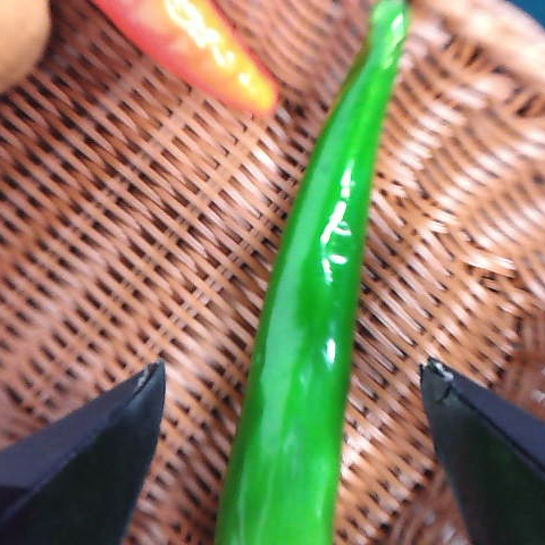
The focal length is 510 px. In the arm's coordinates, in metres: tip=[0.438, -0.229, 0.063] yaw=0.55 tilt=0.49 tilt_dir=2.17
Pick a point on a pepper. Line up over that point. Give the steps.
Pepper: pixel (283, 471)
Going straight down, the gripper lands at: (296, 375)
Error right in the picture ~ -0.003 m
Error up in the picture ~ -0.025 m
Picture right, in the arm's axes = (cos(yaw), sin(yaw)) = (cos(0.55), sin(0.55)) = (0.853, 0.523)
Picture up, in the arm's axes = (-sin(yaw), cos(yaw)) = (-0.523, 0.853)
Move = error right * picture right + error up * picture up = -0.003 * (0.853, 0.523) + (-0.025) * (-0.523, 0.853) = (0.011, -0.023) m
New position = tip + move = (0.438, -0.229) + (0.011, -0.023) = (0.449, -0.252) m
Distance to move = sqrt(0.011**2 + (-0.023)**2) = 0.025 m
Lined up before moving (within 0.02 m)? 0.025 >= 0.02, so no
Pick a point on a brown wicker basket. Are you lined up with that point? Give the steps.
Brown wicker basket: pixel (107, 215)
Going straight down, the gripper lands at: (296, 375)
Error right in the picture ~ -0.065 m
Error up in the picture ~ 0.053 m
Picture right, in the arm's axes = (cos(yaw), sin(yaw)) = (cos(0.55), sin(0.55)) = (0.853, 0.523)
Picture up, in the arm's axes = (-sin(yaw), cos(yaw)) = (-0.523, 0.853)
Move = error right * picture right + error up * picture up = -0.065 * (0.853, 0.523) + 0.053 * (-0.523, 0.853) = (-0.083, 0.011) m
New position = tip + move = (0.438, -0.229) + (-0.083, 0.011) = (0.355, -0.218) m
Distance to move = sqrt((-0.083)**2 + 0.011**2) = 0.084 m
Lined up (within 0.02 m)? 0.084 >= 0.02, so no
